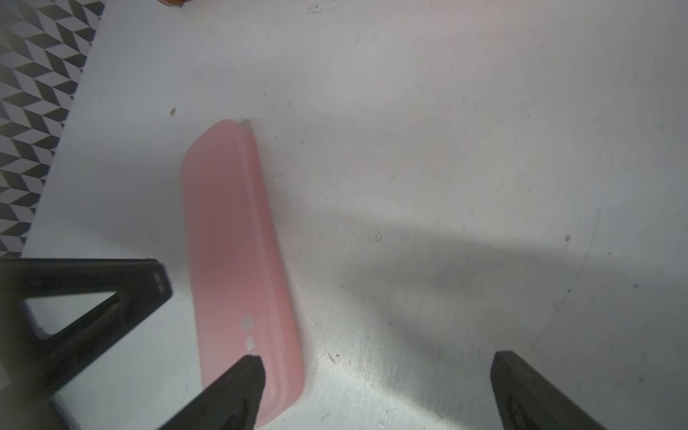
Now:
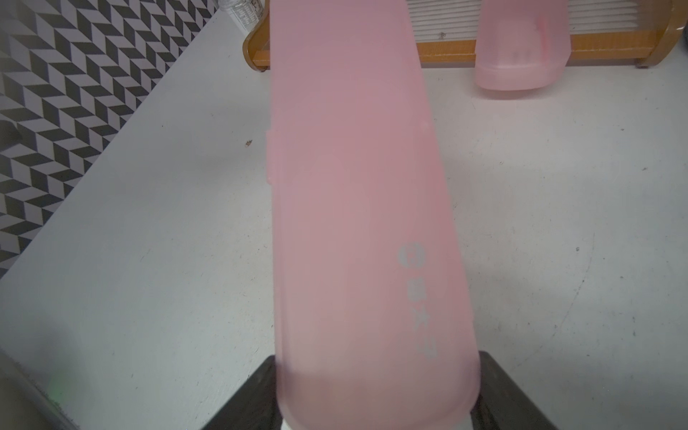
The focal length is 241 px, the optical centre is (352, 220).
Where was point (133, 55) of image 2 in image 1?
[47, 43]
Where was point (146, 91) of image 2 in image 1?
[77, 83]
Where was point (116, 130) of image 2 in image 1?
[59, 137]
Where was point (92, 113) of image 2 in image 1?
[28, 126]
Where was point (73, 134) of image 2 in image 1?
[18, 155]
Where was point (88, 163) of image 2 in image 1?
[44, 181]
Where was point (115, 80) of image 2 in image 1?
[38, 80]
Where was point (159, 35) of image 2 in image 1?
[69, 8]
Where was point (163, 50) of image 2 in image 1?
[81, 26]
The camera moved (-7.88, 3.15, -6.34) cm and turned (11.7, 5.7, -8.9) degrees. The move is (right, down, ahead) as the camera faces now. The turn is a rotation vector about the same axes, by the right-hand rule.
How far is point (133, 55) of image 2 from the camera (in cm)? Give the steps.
Match in image 1: (47, 43)
Lens distortion: small, but non-square pixels can throw off triangulation
Estimated depth ≈ 47.7 cm
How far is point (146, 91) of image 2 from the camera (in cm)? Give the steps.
Match in image 1: (77, 83)
Lens distortion: small, but non-square pixels can throw off triangulation
Estimated depth ≈ 49.9 cm
